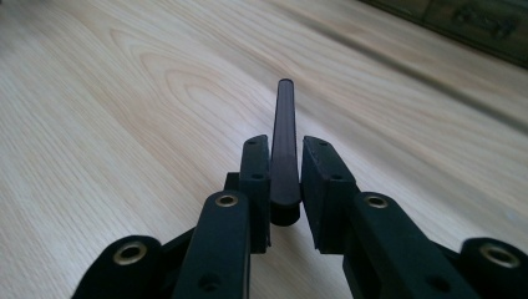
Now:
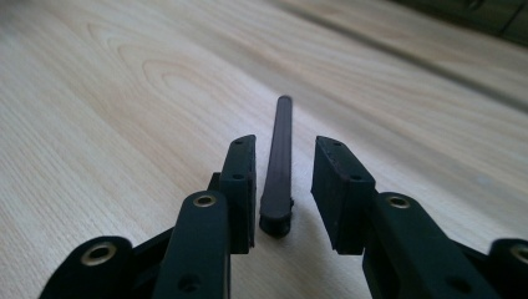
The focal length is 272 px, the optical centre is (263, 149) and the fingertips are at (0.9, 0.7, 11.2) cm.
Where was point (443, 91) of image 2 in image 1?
[469, 120]
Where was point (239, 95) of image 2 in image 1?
[263, 111]
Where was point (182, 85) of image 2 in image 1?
[205, 98]
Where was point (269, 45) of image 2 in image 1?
[293, 62]
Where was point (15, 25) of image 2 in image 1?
[37, 26]
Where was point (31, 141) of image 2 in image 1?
[53, 147]
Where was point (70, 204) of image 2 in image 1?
[91, 217]
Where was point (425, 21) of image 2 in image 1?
[449, 47]
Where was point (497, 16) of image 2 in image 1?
[524, 47]
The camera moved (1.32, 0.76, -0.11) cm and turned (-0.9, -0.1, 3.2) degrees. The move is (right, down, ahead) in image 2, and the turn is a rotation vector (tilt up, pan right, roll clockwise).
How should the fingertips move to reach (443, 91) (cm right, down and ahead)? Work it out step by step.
Same point in image 1: (469, 120)
Lens distortion: small
Without the rotation = (469, 120) rotated by (0.9, 0.1, -3.2) degrees = (468, 104)
Shift in x = 468 - 443 = 25 px
Pixels from centre = 468 - 263 = 205 px
Depth = (focal length * move right - pixels from centre * move ahead) / shift = (272 * 1.32 - 205 * (-0.11)) / 25 = (359.04 - (-22.55)) / 25 = 381.59 / 25 = 15.3 cm
Right of the camera ≈ 10.3 cm
Down from the camera ≈ -3.3 cm
From the fingertips = (right, down, depth) - fingertips = (10.3, -3.3, 15.3) - (0.9, 0.7, 11.2) = (9.4, -4.0, 4.1) cm
Between the fingers? no
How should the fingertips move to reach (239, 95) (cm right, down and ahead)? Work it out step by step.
Same point in image 1: (263, 111)
Lens distortion: small
Without the rotation = (263, 111) rotated by (0.9, 0.1, -3.2) degrees = (261, 107)
Shift in x = 261 - 239 = 22 px
Pixels from centre = 261 - 263 = -2 px
Depth = (focal length * move right - pixels from centre * move ahead) / shift = (272 * 1.32 - (-2) * (-0.11)) / 22 = (359.04 - 0.22) / 22 = 358.82 / 22 = 16.3 cm
Right of the camera = (x - centre x) * depth / focal length = (239 - 263) * 16.3 / 272 = -1.4 cm
Down from the camera = (y - centre y) * depth / focal length = (95 - 149) * 16.3 / 272 = -3.2 cm
From the fingertips = (right, down, depth) - fingertips = (-1.4, -3.2, 16.3) - (0.9, 0.7, 11.2) = (-2.3, -3.9, 5.1) cm
Between the fingers? no
